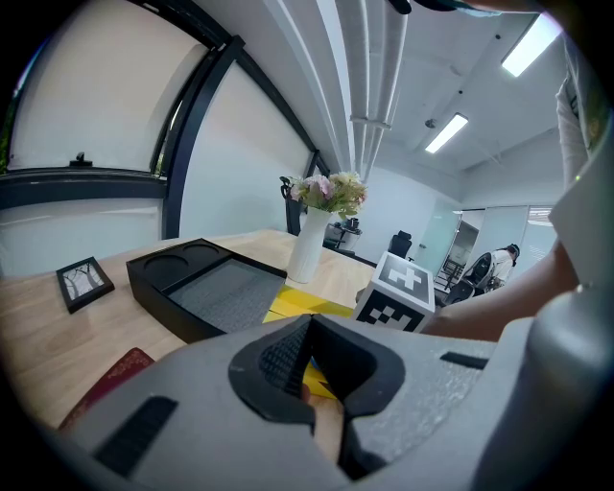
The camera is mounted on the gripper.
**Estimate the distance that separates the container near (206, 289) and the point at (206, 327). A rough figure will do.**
0.09 m.

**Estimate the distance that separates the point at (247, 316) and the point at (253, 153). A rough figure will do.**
1.21 m.

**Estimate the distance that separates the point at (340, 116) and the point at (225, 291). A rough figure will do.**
1.82 m.

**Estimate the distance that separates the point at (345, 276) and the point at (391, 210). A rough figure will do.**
3.46 m.

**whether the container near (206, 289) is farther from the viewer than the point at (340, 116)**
No.

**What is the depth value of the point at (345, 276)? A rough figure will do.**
0.62 m.

